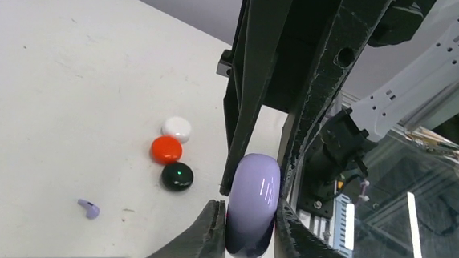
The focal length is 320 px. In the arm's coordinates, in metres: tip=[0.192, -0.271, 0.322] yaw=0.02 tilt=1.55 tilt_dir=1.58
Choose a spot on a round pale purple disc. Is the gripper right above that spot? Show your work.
Round pale purple disc: pixel (255, 187)
Spot straight below the gripper: (251, 206)
Error right in the picture ≈ -0.008 m
Error up in the picture ≈ -0.007 m (measured parallel to the ground, though from here the point appears above the landing spot)
Picture right, in the arm's axes = (cos(yaw), sin(yaw)) = (cos(0.02), sin(0.02)) = (1.000, 0.020)
Picture up, in the arm's axes = (-sin(yaw), cos(yaw)) = (-0.020, 1.000)
Move = error right · picture right + error up · picture up = -0.008 · (1.000, 0.020) + (-0.007) · (-0.020, 1.000) = (-0.008, -0.007) m
Goal = tip + move = (0.192, -0.271) + (-0.008, -0.007) = (0.184, -0.278) m
Length of the move = √((-0.008)² + (-0.007)²) = 0.011 m
Lined up (within 0.02 m)? 0.011 < 0.02, so yes
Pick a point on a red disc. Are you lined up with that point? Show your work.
Red disc: pixel (166, 147)
Spot straight below the gripper: (251, 206)
Error right in the picture ≈ -0.044 m
Error up in the picture ≈ 0.251 m
Picture right, in the arm's axes = (cos(yaw), sin(yaw)) = (cos(0.02), sin(0.02)) = (1.000, 0.020)
Picture up, in the arm's axes = (-sin(yaw), cos(yaw)) = (-0.020, 1.000)
Move = error right · picture right + error up · picture up = -0.044 · (1.000, 0.020) + 0.251 · (-0.020, 1.000) = (-0.049, 0.250) m
Goal = tip + move = (0.192, -0.271) + (-0.049, 0.250) = (0.143, -0.021) m
Length of the move = √((-0.049)² + 0.250²) = 0.255 m
Lined up (within 0.02 m)? 0.255 ≥ 0.02, so no
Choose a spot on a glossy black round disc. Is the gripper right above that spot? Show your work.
Glossy black round disc: pixel (176, 177)
Spot straight below the gripper: (251, 206)
Error right in the picture ≈ -0.020 m
Error up in the picture ≈ 0.201 m
Picture right, in the arm's axes = (cos(yaw), sin(yaw)) = (cos(0.02), sin(0.02)) = (1.000, 0.020)
Picture up, in the arm's axes = (-sin(yaw), cos(yaw)) = (-0.020, 1.000)
Move = error right · picture right + error up · picture up = -0.020 · (1.000, 0.020) + 0.201 · (-0.020, 1.000) = (-0.024, 0.201) m
Goal = tip + move = (0.192, -0.271) + (-0.024, 0.201) = (0.168, -0.070) m
Length of the move = √((-0.024)² + 0.201²) = 0.202 m
Lined up (within 0.02 m)? 0.202 ≥ 0.02, so no
